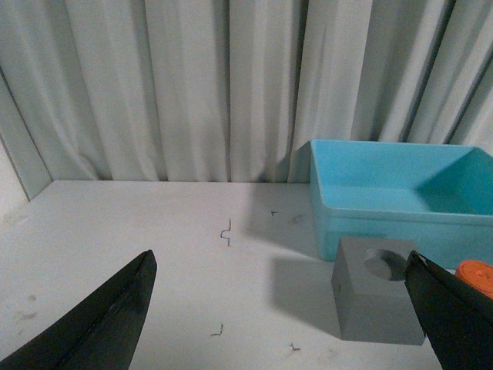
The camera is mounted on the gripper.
Prompt: TCP to the round-recess cube at (377, 298), side/vertical/depth components (centimeters)? Roughly is fine.
Response: Approximately 13 cm right, 18 cm down and 14 cm forward.

